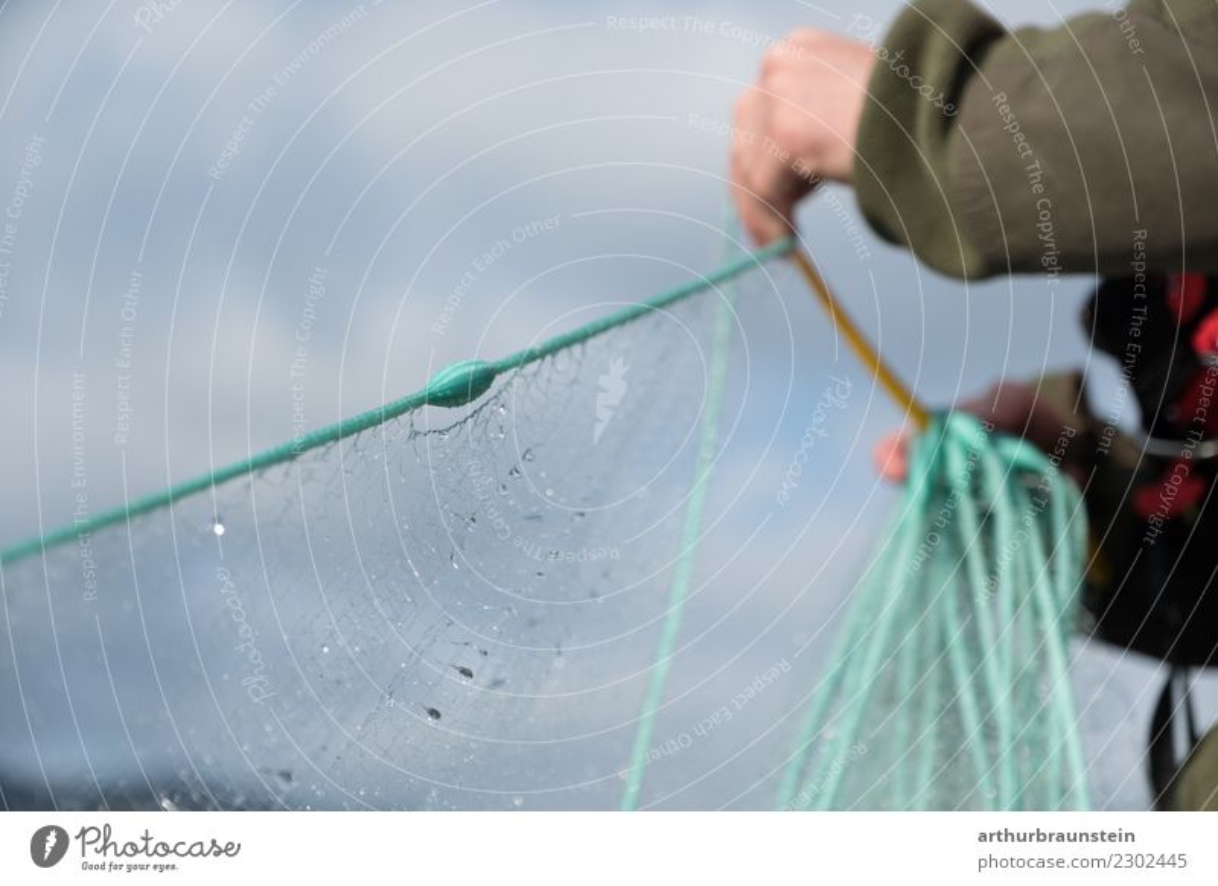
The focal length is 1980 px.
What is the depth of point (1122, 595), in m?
1.196
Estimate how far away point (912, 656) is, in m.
1.113
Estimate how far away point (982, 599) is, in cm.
112.1
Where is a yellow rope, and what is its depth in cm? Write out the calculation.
Position in the image: (860, 341)
Opposite edges: (792, 253), (924, 428)
Apparent size = sqrt((924 - 792)**2 + (428 - 253)**2) = 219 px
Actual size ~ 12.0 cm
Depth = focal length * actual size / apparent size = 1980 * 12.0 / 219 = 108.5 cm
